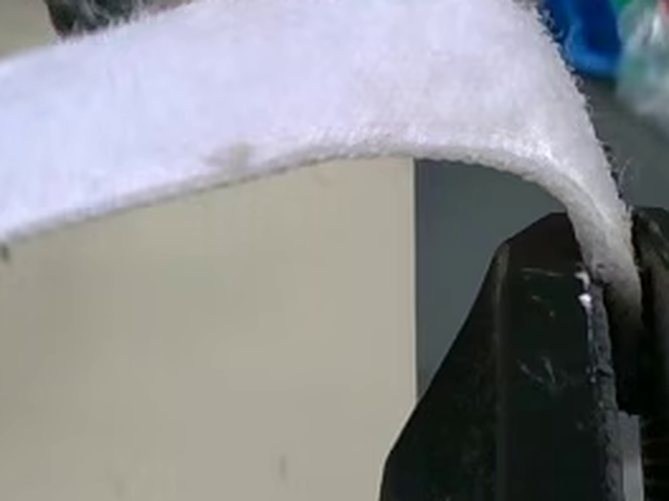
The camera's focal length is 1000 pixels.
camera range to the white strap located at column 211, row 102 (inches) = 3.4
